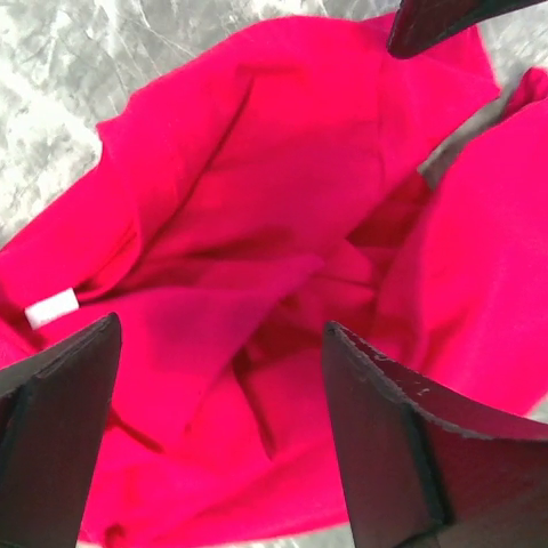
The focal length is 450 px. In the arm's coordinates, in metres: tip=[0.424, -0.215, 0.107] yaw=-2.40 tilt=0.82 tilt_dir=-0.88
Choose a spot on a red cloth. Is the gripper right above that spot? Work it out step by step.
Red cloth: pixel (254, 208)
Where the gripper would land: (219, 312)
Gap right in the picture ≈ 0.016 m
Gap up in the picture ≈ 0.045 m
Picture right, in the arm's axes = (cos(yaw), sin(yaw)) = (cos(-2.40), sin(-2.40)) = (-0.737, -0.675)
Picture up, in the arm's axes = (-sin(yaw), cos(yaw)) = (0.675, -0.737)
Move = gap right · picture right + gap up · picture up = 0.016 · (-0.737, -0.675) + 0.045 · (0.675, -0.737) = (0.019, -0.044) m
New position = tip + move = (0.424, -0.215) + (0.019, -0.044) = (0.443, -0.259) m
Distance to move = √(0.019² + (-0.044)²) = 0.048 m
Lined up (within 0.02 m)? 0.048 ≥ 0.02, so no
